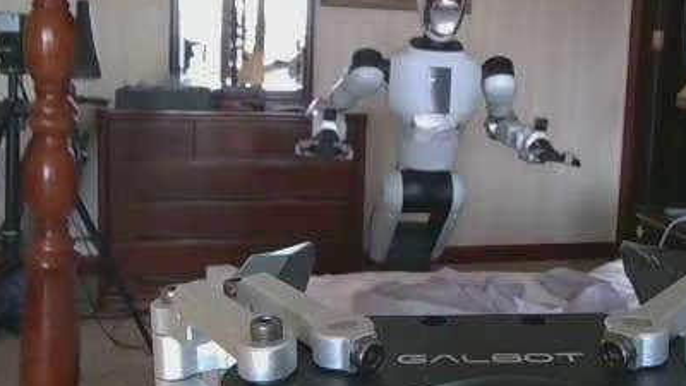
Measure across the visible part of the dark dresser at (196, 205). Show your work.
Physical size ≈ 114.3 cm
Edge pixels: (100, 205), (361, 205)
Size in the image = 361 - 100 = 261 px
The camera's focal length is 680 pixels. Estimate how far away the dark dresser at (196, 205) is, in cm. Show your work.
Depth = focal length · physical size / size in the image = 680 · 114.3 / 261 = 297.8 cm
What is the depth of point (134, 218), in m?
2.960
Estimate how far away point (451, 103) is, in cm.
202.8
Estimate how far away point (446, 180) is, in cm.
217.2
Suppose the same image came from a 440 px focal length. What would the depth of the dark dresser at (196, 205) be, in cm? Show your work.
Depth = focal length · physical size / size in the image = 440 · 114.3 / 261 = 192.7 cm
